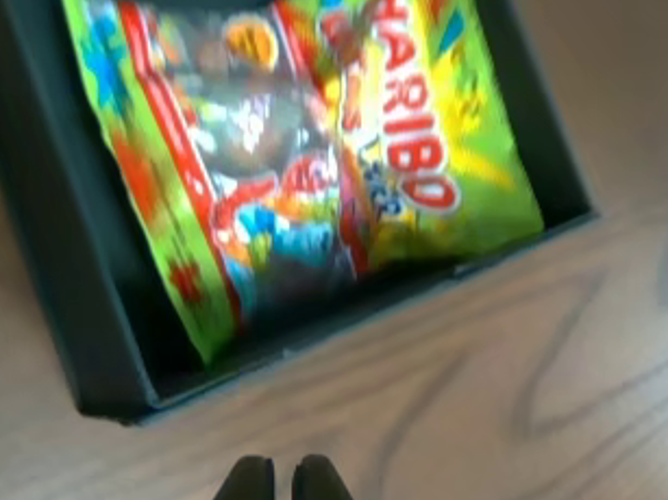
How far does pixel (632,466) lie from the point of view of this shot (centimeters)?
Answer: Around 38.9cm
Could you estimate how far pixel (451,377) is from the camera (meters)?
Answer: Around 0.337m
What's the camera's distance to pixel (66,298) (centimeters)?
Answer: Around 22.5cm
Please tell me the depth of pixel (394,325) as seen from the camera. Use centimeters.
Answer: Around 32.6cm
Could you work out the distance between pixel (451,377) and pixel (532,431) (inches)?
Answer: Around 2.2in
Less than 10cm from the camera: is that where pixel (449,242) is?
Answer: Nope
